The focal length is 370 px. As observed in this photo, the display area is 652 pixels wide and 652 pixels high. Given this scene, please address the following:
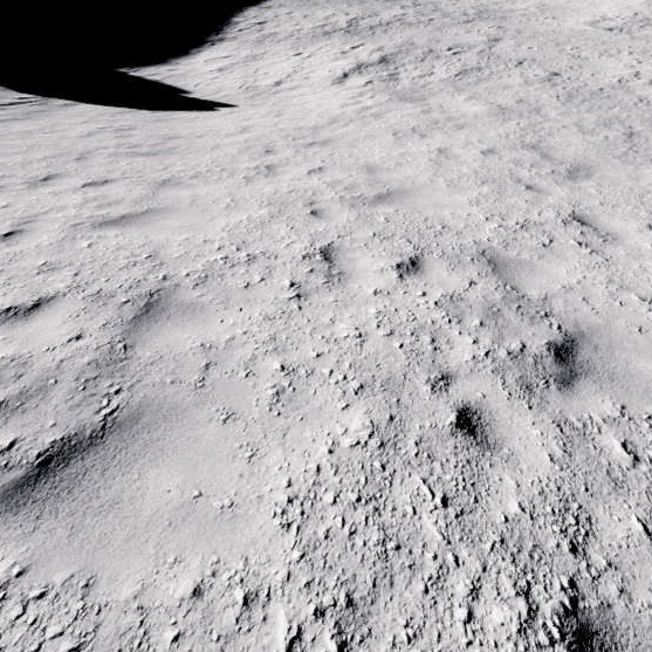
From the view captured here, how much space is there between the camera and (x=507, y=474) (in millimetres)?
2506

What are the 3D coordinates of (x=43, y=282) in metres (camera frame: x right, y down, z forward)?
(-3.00, -0.46, 4.00)

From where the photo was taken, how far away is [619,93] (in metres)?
12.4

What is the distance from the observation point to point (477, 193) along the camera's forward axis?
6676mm

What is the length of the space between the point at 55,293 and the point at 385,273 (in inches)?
140

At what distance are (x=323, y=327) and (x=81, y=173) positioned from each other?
6634mm

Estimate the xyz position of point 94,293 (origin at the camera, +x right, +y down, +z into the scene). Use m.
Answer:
(-2.40, -0.34, 3.90)

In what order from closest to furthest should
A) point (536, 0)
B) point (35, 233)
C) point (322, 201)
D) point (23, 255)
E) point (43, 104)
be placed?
1. point (23, 255)
2. point (35, 233)
3. point (322, 201)
4. point (43, 104)
5. point (536, 0)

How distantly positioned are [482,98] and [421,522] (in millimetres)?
14847

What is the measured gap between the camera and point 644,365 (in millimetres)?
3415

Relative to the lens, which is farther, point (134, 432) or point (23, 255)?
point (23, 255)

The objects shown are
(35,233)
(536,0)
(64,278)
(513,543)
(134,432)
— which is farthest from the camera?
(536,0)

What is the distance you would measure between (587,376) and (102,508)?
379cm

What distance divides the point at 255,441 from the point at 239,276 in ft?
7.42

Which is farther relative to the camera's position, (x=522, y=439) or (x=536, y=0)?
(x=536, y=0)

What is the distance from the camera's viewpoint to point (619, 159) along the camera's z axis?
313 inches

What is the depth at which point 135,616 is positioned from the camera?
184cm

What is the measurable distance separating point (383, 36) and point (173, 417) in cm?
2781

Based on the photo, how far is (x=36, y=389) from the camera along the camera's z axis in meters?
2.87

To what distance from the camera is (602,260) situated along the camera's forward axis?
15.9 feet

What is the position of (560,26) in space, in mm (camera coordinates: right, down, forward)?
(15026, -19237, 23390)

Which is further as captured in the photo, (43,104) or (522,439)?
(43,104)

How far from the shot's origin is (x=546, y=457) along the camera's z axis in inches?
103
